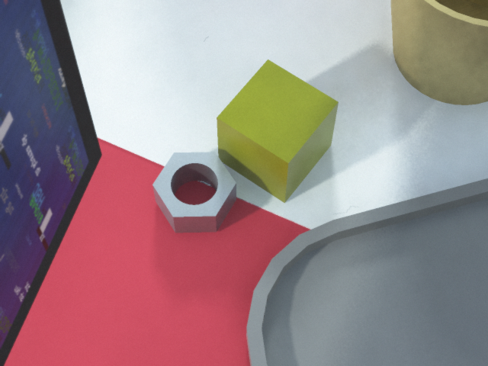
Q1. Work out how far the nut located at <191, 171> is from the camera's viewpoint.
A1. 0.425 m

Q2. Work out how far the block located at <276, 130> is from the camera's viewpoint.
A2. 0.402 m

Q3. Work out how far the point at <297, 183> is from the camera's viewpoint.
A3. 0.428 m

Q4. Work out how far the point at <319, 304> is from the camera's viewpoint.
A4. 0.402 m

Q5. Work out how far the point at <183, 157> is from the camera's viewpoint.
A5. 0.419 m

